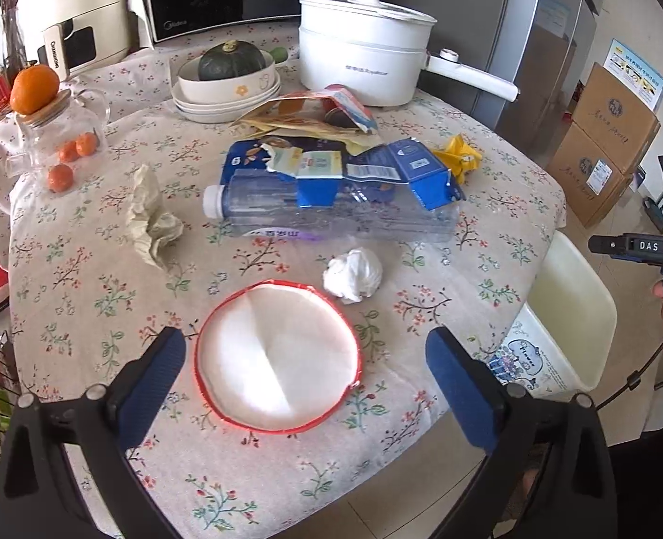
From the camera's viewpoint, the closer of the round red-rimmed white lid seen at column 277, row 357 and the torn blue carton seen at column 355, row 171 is the round red-rimmed white lid.
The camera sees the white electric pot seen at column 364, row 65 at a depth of 13.7 inches.
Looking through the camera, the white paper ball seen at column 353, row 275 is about 8.5 inches away.
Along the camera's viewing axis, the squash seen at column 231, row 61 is 11.6 inches out.
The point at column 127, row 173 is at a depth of 11.5 inches.
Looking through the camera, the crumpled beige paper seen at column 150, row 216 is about 8.6 inches away.
